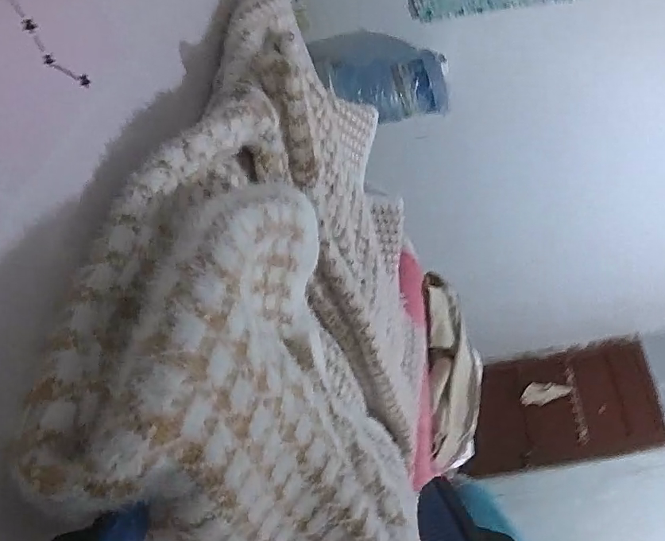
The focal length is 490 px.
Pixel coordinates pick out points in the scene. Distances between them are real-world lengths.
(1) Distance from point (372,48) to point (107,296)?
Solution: about 1.86 m
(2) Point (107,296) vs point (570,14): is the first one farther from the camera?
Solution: no
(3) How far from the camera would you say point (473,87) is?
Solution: about 1.83 m
